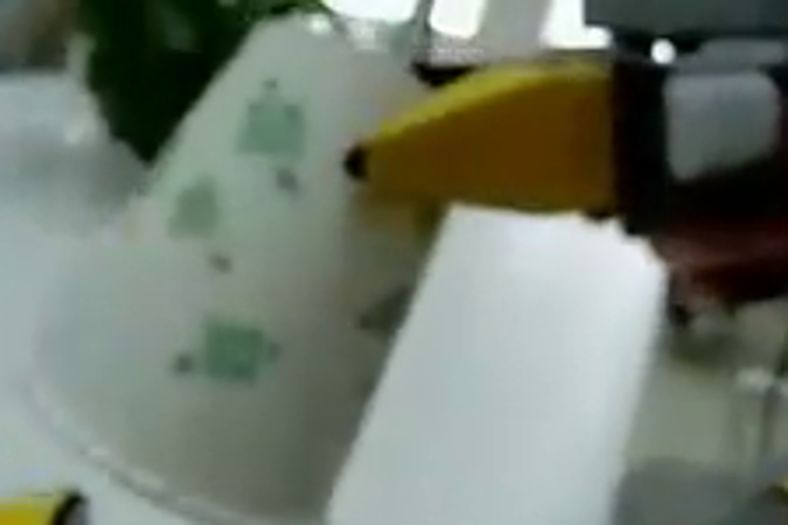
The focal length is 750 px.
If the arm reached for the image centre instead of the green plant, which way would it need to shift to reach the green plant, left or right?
left

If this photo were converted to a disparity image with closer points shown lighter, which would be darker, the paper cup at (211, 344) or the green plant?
the green plant

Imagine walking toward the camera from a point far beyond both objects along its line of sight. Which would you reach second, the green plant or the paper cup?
the paper cup

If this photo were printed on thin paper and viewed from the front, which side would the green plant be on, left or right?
left

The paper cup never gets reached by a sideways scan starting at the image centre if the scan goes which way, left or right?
right

